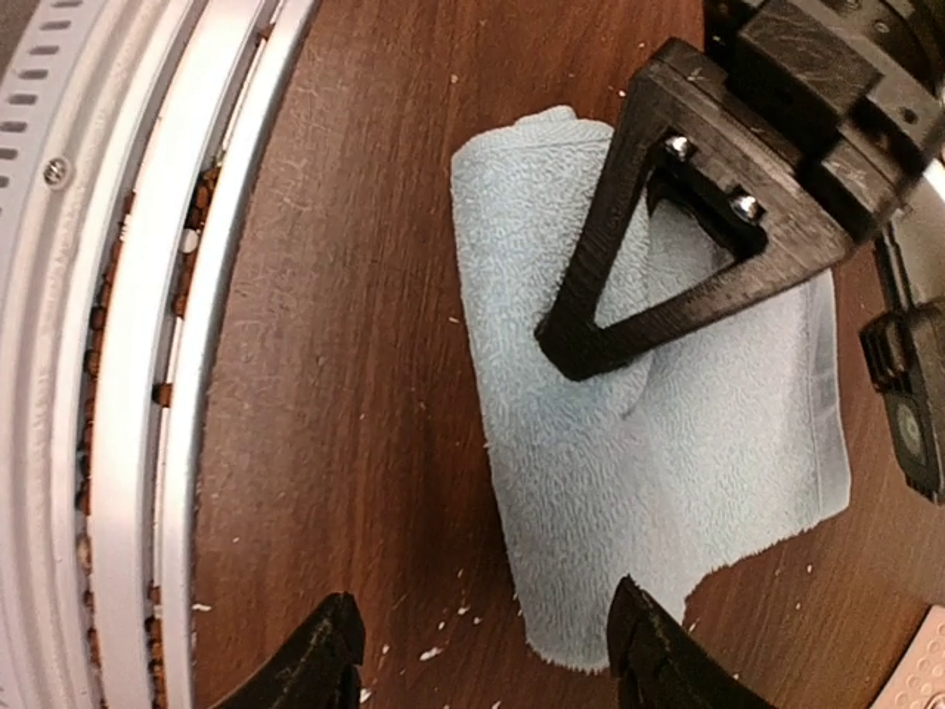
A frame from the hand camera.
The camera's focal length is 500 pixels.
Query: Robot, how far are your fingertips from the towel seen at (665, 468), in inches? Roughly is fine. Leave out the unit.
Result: 4
